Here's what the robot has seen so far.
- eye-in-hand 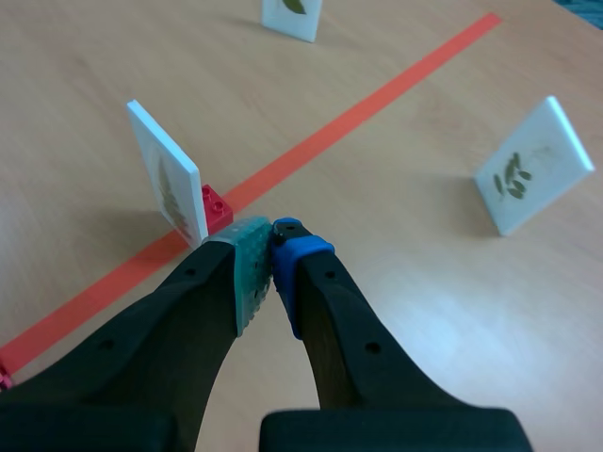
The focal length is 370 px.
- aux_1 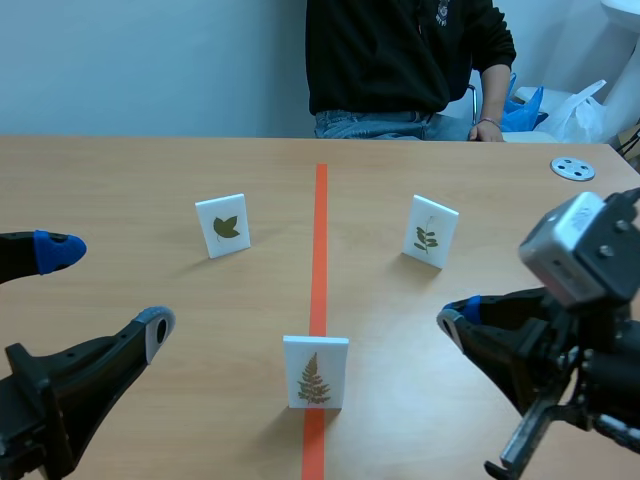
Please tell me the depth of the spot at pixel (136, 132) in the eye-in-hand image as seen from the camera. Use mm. approx. 206mm
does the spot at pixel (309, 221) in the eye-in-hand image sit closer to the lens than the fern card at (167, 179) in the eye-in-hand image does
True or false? false
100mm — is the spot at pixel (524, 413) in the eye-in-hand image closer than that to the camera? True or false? false
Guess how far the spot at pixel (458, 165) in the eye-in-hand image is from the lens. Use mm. approx. 345mm
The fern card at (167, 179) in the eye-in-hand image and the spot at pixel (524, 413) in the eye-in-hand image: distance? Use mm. approx. 285mm
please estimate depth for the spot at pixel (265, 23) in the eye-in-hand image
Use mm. approx. 399mm
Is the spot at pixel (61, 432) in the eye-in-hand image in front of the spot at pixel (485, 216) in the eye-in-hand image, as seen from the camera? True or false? true
